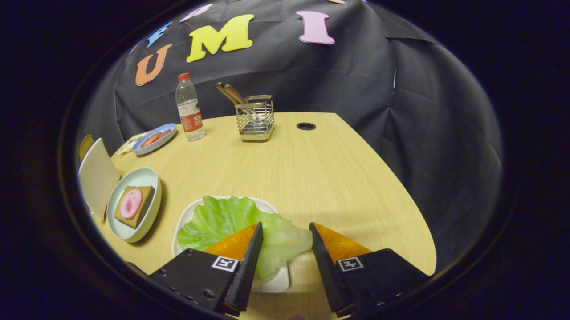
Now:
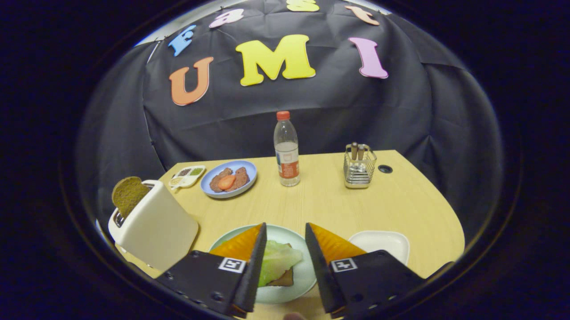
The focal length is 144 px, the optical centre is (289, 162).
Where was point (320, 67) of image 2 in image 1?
[258, 38]
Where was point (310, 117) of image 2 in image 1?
[241, 82]
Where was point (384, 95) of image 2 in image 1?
[331, 62]
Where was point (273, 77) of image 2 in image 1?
[213, 52]
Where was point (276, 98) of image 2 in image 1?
[213, 69]
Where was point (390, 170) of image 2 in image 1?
[313, 127]
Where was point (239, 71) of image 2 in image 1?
[187, 51]
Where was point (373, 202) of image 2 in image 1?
[259, 155]
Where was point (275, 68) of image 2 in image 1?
[216, 44]
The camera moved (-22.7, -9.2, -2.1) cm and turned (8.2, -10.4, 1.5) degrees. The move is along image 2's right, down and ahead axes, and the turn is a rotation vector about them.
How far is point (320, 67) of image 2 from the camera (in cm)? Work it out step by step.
In image 1: (258, 38)
Lens distortion: too large to triangulate
Depth by eye: about 51.3 cm
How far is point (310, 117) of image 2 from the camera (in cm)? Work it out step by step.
In image 1: (241, 82)
Lens distortion: too large to triangulate
Depth by eye: about 64.0 cm
